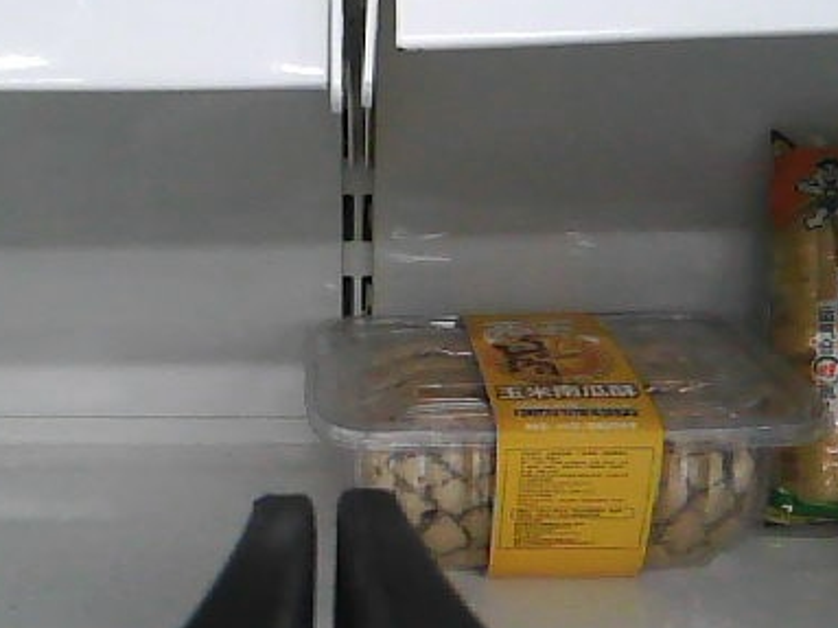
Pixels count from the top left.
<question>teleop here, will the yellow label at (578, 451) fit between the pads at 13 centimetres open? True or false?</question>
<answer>True</answer>
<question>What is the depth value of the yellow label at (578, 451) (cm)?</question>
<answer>It's 46.6 centimetres away.</answer>
